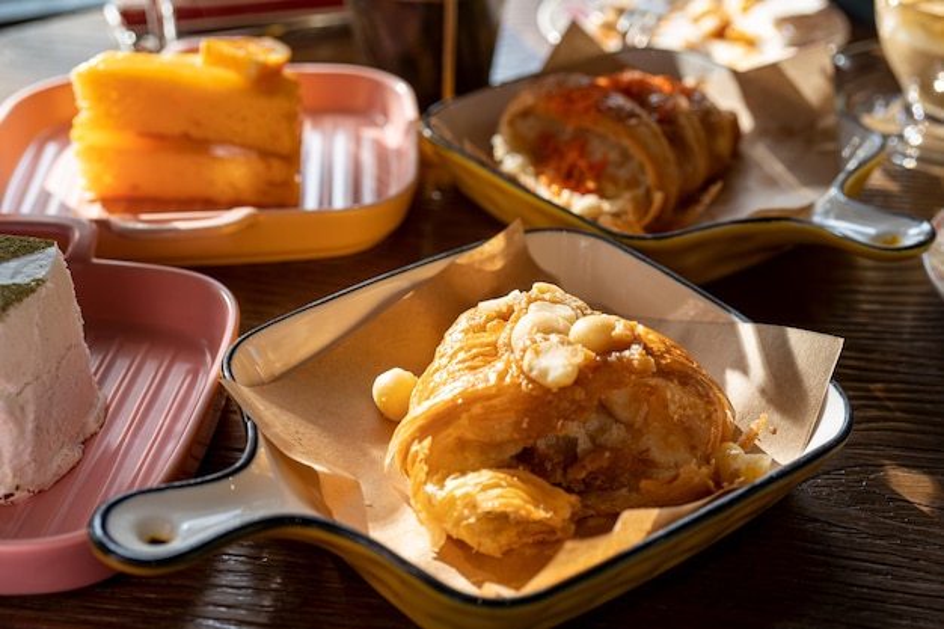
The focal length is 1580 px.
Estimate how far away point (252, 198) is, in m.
0.667
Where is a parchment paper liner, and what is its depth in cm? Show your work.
Position in the image: (410, 337)
Edge pixels: (261, 432), (827, 386)
Span in pixels = sqrt((827 - 261)^2 + (432 - 386)^2) = 568 px
True span ≈ 18.7 cm
Distance = focal length * true span / span in pixels = 1580 * 18.7 / 568 = 52.0 cm
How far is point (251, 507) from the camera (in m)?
0.447
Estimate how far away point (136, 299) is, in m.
0.581
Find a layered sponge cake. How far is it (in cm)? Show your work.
Position in the image: (192, 125)
Edge pixels: (74, 125), (300, 125)
Span in pixels = 300 - 74 = 226 px
True span ≈ 9.5 cm
Distance = focal length * true span / span in pixels = 1580 * 9.5 / 226 = 66.4 cm
